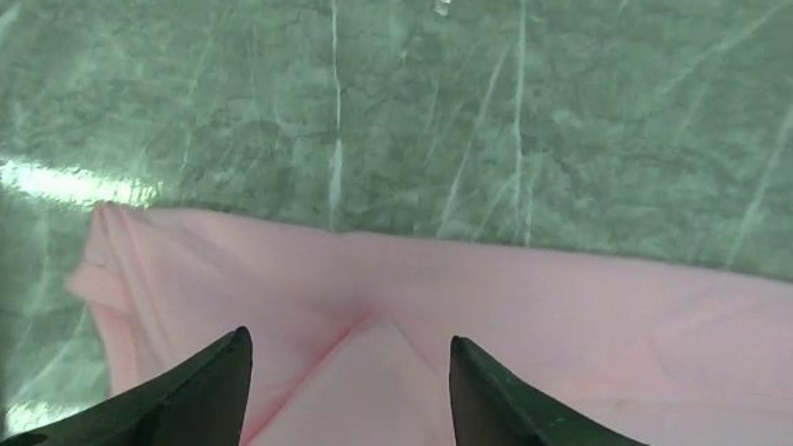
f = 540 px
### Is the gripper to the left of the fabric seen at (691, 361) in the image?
Yes.

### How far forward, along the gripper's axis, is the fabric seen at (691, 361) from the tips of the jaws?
3.9 inches.

